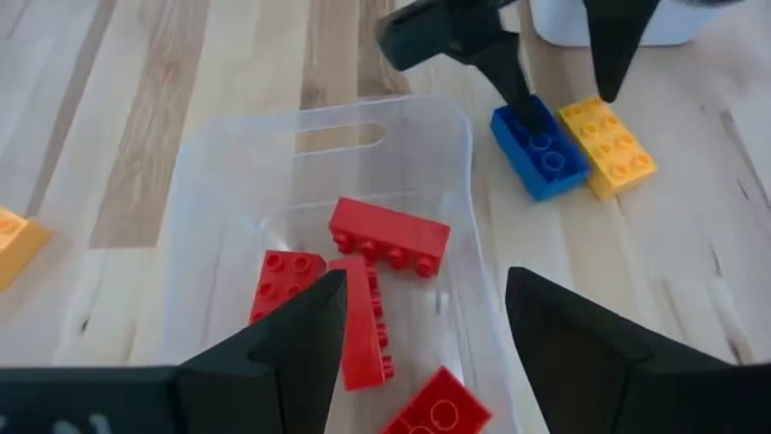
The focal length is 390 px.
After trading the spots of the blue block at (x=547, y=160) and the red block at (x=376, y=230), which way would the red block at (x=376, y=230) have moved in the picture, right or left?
Right.
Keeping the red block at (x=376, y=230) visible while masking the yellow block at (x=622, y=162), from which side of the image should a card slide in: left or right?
Right.
